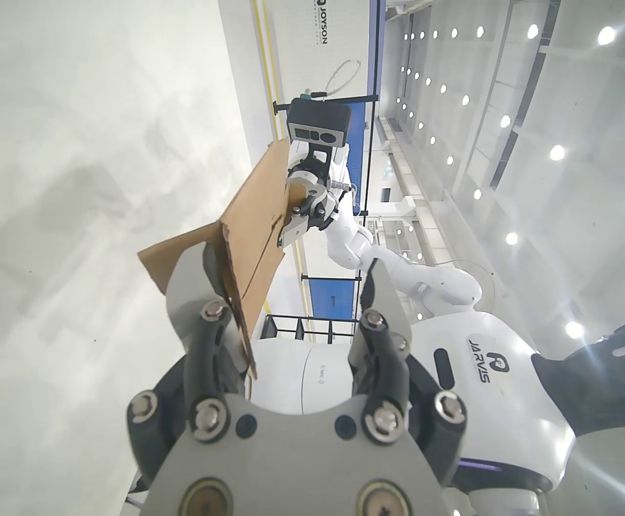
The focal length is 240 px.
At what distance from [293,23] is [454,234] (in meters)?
4.839

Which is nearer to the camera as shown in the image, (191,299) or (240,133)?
(191,299)

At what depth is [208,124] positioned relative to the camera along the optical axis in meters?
0.450

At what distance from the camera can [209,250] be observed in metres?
0.111

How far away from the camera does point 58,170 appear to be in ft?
0.664

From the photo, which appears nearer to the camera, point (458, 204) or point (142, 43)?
point (142, 43)

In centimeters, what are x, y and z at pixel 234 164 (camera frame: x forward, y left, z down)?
(57.2, 15.8, -24.1)

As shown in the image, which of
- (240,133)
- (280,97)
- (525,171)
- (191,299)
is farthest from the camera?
(525,171)

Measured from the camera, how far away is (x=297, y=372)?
1.635 ft

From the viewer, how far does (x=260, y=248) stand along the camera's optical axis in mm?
182

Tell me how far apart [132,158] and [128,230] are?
93 millimetres

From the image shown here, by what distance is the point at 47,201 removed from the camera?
0.637 feet

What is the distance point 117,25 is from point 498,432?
0.718 meters

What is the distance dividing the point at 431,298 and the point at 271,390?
0.438 metres

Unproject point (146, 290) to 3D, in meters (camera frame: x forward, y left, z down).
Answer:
(0.317, 0.211, 0.039)

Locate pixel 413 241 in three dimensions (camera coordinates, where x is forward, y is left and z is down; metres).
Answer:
(5.850, -2.896, -0.520)

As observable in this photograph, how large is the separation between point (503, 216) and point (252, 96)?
449.7cm

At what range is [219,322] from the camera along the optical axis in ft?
0.276

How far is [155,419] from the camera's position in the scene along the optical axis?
6.1cm

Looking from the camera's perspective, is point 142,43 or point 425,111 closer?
point 142,43

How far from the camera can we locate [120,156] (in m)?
0.269

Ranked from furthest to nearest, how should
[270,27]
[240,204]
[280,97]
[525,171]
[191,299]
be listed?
1. [525,171]
2. [280,97]
3. [270,27]
4. [240,204]
5. [191,299]

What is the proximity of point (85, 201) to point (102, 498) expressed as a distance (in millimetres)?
333
